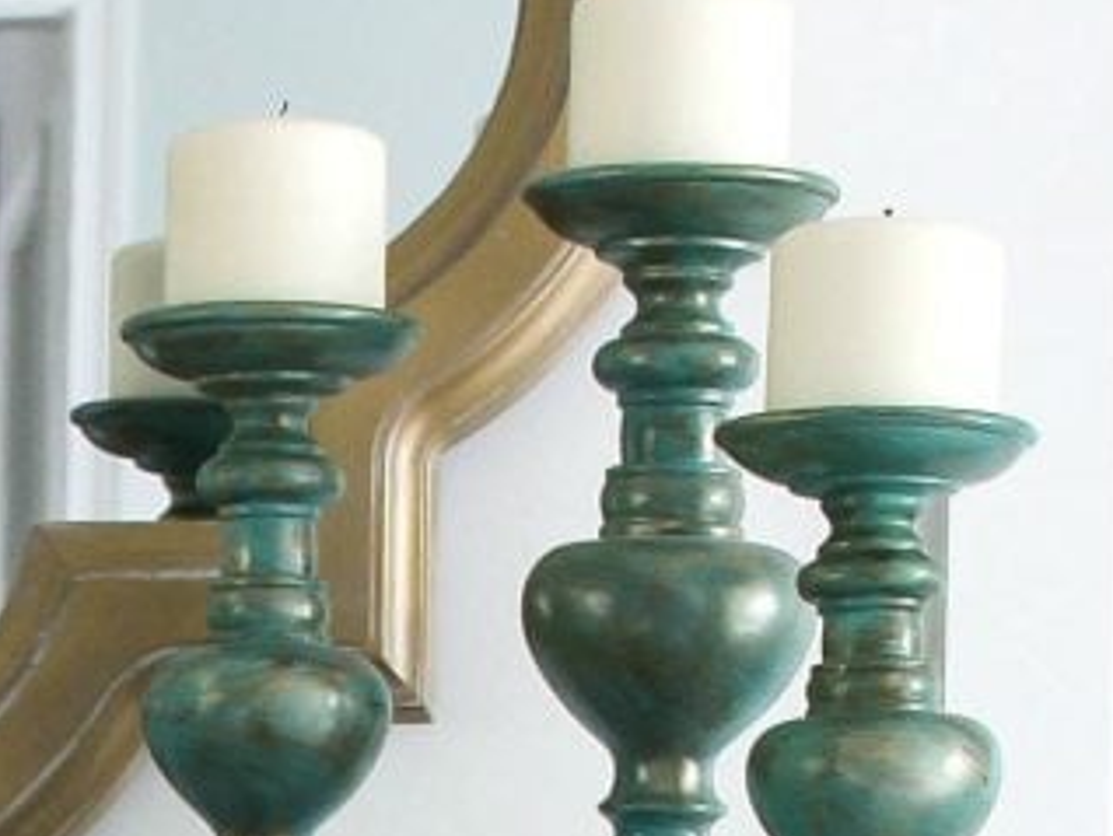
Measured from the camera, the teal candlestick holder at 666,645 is 1.95 m away.
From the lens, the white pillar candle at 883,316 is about 1.94 m away.
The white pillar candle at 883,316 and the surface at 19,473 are 0.40 m apart.
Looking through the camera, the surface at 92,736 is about 2.19 m away.
